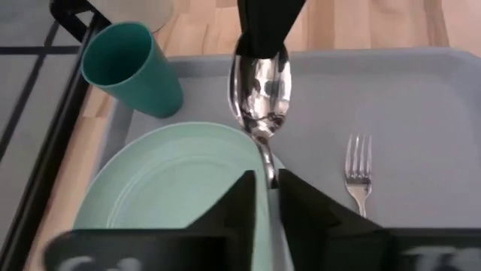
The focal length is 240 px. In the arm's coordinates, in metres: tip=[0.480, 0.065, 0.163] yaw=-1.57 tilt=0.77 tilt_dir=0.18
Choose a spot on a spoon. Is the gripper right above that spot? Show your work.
Spoon: pixel (261, 94)
Spot straight below the gripper: (280, 216)
Offset right in the picture ≈ 0.001 m
Offset up in the picture ≈ 0.034 m
Picture right, in the arm's axes = (cos(yaw), sin(yaw)) = (cos(-1.57), sin(-1.57)) = (0.001, -1.000)
Picture up, in the arm's axes = (-sin(yaw), cos(yaw)) = (1.000, 0.001)
Move = offset right × picture right + offset up × picture up = 0.001 × (0.001, -1.000) + 0.034 × (1.000, 0.001) = (0.034, -0.001) m
Target = tip + move = (0.480, 0.065) + (0.034, -0.001) = (0.514, 0.064) m
Distance to move = √(0.034² + (-0.001)²) = 0.034 m
Lined up (within 0.02 m)? 0.034 ≥ 0.02, so no
